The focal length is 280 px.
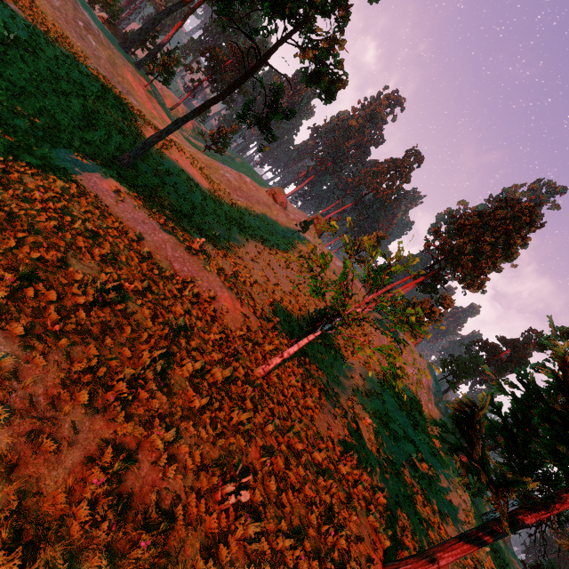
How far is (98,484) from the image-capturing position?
439cm

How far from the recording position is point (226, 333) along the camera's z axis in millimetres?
11773

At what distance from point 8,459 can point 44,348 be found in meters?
1.79

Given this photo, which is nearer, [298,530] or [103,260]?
[298,530]

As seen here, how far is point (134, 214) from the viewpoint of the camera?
14172mm

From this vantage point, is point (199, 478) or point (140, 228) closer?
point (199, 478)

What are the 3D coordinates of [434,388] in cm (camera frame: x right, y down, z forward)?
(2621, 1812, 4978)

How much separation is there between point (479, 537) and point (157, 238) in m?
15.6

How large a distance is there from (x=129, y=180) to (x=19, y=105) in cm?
593

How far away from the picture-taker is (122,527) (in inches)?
169

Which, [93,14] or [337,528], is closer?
[337,528]

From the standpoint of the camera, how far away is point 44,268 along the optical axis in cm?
674

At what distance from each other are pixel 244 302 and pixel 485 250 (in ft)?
104

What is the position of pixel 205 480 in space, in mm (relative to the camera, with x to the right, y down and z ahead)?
(-1582, 3941, 5719)

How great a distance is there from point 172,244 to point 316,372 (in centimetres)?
1055

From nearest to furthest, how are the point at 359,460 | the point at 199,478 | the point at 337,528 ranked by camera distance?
the point at 199,478
the point at 337,528
the point at 359,460

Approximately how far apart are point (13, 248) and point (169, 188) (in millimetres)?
18044

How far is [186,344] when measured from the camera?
8539mm

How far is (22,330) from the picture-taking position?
5.21 meters

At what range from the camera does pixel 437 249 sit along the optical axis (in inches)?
1538

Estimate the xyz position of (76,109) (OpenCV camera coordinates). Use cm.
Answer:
(-1364, -1148, 1869)

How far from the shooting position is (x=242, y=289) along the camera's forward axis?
16.8m

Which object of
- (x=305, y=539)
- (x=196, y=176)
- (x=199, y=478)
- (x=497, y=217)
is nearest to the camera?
(x=199, y=478)
